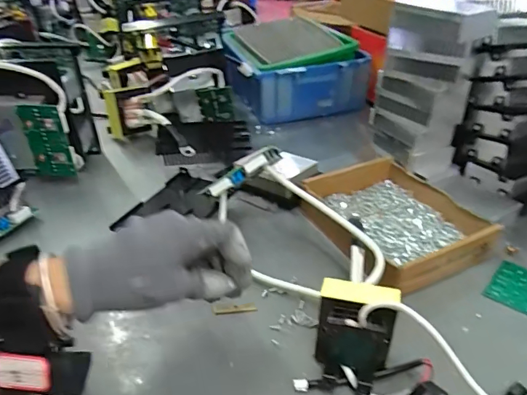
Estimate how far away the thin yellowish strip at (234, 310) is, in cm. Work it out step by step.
Edge pixels: (211, 310), (256, 307)
Real size ~ 4.1 cm
Size in the image = sqrt((256 - 211)**2 + (310 - 307)**2) = 45 px
Focal length ~ 440 px
Distance = focal length * real size / size in the image = 440 * 4.1 / 45 = 40.1 cm
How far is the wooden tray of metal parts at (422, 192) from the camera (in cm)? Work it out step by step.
Edge pixels: (312, 176), (466, 269)
Real size ~ 19.5 cm
Size in the image = sqrt((466 - 312)**2 + (269 - 176)**2) = 180 px
Distance = focal length * real size / size in the image = 440 * 19.5 / 180 = 47.7 cm
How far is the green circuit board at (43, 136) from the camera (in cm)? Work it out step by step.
Edge pixels: (34, 105), (60, 177)
Real size ~ 9.4 cm
Size in the image = sqrt((60 - 34)**2 + (177 - 105)**2) = 77 px
Distance = focal length * real size / size in the image = 440 * 9.4 / 77 = 53.7 cm
